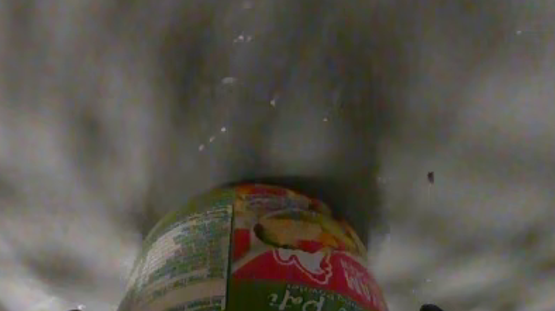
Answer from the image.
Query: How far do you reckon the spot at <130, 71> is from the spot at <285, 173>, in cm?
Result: 4.7 centimeters.
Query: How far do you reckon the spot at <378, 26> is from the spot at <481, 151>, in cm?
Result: 4.4 centimeters.
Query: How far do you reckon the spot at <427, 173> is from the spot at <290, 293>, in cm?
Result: 6.2 centimeters.
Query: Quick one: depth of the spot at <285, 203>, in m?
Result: 0.110 meters.
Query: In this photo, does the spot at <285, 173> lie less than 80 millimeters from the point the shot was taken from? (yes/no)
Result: No.
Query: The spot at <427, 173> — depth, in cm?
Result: 12.4 centimeters.
